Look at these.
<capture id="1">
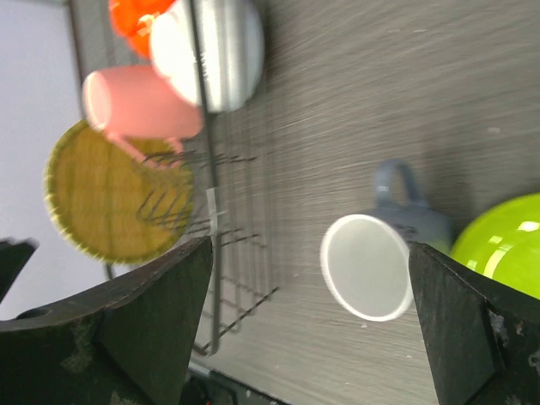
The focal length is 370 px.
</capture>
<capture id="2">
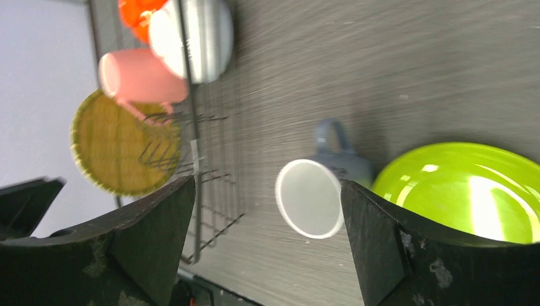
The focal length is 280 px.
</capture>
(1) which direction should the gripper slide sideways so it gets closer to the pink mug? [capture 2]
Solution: left
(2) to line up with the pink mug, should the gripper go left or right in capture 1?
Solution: left
